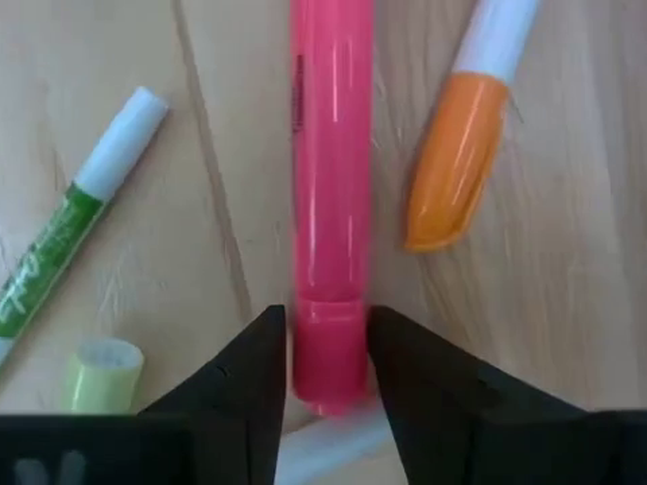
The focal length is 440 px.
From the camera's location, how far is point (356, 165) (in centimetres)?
9.2

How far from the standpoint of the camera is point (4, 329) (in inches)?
3.96

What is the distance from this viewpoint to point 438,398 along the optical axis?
0.07 metres

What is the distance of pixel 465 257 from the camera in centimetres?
9.8

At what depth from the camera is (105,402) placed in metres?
0.10

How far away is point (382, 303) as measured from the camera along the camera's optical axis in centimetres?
10.1

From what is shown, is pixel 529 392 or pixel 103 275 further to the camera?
pixel 103 275

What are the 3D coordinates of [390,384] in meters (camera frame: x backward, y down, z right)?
(-0.091, 0.029, 0.014)

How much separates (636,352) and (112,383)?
11.8 cm

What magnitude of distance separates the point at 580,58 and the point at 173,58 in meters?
0.09

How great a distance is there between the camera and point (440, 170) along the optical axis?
0.09 m

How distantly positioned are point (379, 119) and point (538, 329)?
5.8cm

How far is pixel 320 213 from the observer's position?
92 mm

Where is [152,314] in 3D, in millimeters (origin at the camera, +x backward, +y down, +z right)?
(-106, 18, -43)

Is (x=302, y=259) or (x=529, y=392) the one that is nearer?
(x=529, y=392)

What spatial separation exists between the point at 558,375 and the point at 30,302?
124 mm

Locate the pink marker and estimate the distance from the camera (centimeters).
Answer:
(330, 202), 9.2 centimeters
